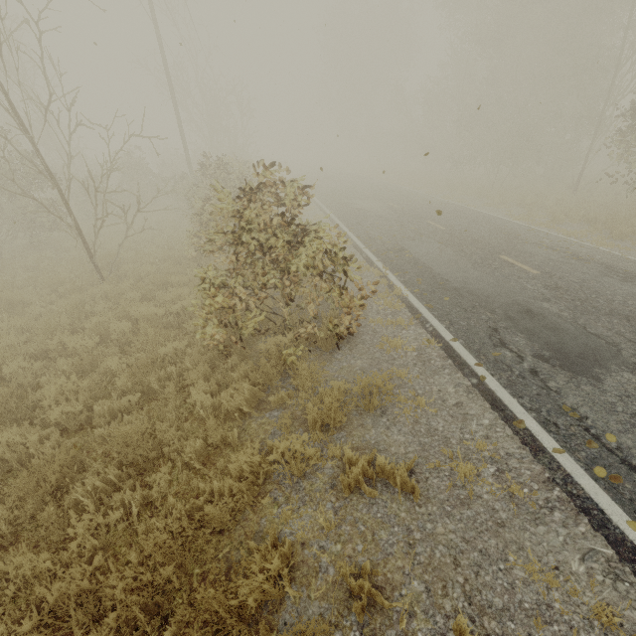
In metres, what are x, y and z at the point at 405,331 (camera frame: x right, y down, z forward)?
(1.87, 0.29, 6.77)

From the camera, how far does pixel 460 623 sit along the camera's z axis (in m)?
2.59

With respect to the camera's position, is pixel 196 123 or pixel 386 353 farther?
pixel 196 123

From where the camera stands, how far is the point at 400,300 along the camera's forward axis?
7.95 metres

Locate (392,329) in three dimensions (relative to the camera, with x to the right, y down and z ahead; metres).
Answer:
(1.61, 0.25, 6.91)

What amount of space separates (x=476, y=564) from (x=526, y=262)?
8517mm

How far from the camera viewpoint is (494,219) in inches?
559

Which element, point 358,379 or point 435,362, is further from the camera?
point 435,362

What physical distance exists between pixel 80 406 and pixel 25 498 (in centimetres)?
145

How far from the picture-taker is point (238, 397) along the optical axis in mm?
5023

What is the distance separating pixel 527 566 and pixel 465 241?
33.1 feet

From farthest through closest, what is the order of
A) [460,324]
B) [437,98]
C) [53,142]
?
[437,98] > [53,142] > [460,324]

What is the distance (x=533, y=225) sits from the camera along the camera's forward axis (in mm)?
13734

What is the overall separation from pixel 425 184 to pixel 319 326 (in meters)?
21.9

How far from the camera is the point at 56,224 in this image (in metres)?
14.3

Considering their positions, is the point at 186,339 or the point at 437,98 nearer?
the point at 186,339

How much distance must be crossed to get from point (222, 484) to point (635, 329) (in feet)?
25.0

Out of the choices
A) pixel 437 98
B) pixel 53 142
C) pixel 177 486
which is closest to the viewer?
pixel 177 486

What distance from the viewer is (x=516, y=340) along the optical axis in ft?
19.5

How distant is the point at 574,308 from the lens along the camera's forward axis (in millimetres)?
6750

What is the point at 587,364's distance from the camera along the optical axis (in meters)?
5.21

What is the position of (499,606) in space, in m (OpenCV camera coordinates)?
(1.60, 2.55, 2.81)

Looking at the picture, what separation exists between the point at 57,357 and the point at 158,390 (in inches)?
110
